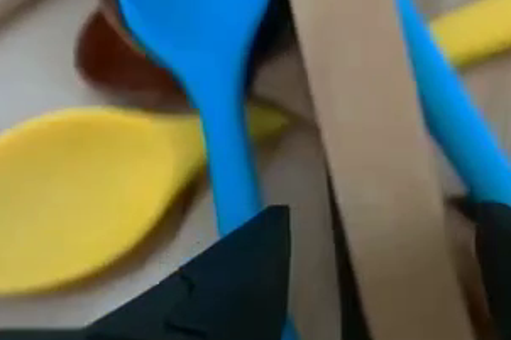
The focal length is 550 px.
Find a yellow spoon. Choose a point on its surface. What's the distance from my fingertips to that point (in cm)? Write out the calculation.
Where the fingertips would meet: pixel (389, 229), depth ≈ 11.0 cm
Yellow spoon: pixel (58, 195), depth ≈ 13.6 cm
Forward = object depth - fingertip depth = 13.6 - 11.0 = 2.6 cm
Right of the fingertips ≈ -8.0 cm
Down from the fingertips ≈ -0.4 cm
Straight-line distance = √(forward² + right² + down²) = √(2.6² + (-8.0)² + (-0.4)²) = 8.4 cm
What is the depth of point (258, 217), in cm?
9.7
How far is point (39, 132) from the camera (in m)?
0.140
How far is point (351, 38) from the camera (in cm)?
11.2
